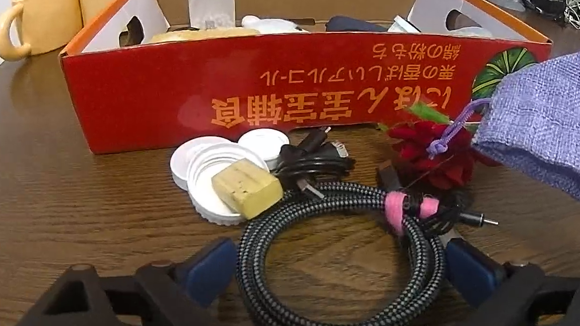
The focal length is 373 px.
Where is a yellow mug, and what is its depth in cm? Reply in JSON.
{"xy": [41, 24], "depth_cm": 31.5}
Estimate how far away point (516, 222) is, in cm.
19.1
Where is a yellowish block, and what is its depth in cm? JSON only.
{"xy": [246, 191], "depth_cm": 15.9}
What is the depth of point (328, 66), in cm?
20.6
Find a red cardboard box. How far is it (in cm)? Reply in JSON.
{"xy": [254, 98], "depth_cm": 20.7}
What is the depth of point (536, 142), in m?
0.14
